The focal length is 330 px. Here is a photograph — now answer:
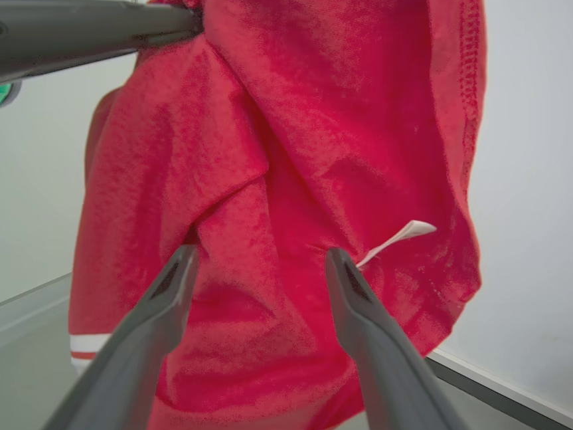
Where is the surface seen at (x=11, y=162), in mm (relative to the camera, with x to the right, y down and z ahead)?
(-490, -95, 534)

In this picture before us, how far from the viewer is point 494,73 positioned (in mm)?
507

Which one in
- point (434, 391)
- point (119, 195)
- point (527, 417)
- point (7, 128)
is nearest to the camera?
point (434, 391)

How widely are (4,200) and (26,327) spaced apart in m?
0.262

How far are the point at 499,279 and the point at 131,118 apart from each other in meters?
0.659

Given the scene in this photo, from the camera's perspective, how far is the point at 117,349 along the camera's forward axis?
0.063 meters

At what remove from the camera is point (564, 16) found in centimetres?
44.3

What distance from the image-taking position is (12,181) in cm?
54.1

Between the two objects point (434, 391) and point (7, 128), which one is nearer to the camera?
point (434, 391)

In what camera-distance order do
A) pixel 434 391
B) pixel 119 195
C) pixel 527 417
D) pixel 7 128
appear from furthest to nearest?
pixel 527 417 → pixel 7 128 → pixel 119 195 → pixel 434 391

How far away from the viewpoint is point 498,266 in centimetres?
57.9

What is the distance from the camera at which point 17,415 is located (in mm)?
425

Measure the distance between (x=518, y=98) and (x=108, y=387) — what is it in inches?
24.38

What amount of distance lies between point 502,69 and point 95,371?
0.623m

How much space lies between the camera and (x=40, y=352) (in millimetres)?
538

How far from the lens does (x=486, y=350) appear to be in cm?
63.3

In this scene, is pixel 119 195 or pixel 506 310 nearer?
pixel 119 195

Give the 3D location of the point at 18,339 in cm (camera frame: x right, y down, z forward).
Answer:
(-52.6, 24.3, 56.8)

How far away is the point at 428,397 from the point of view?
59 mm

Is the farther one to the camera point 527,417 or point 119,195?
point 527,417

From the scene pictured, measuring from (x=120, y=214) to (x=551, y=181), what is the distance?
60.5 cm

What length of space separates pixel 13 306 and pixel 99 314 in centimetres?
68.0

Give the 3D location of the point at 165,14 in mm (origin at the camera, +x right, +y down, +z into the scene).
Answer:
(-45, -75, 120)
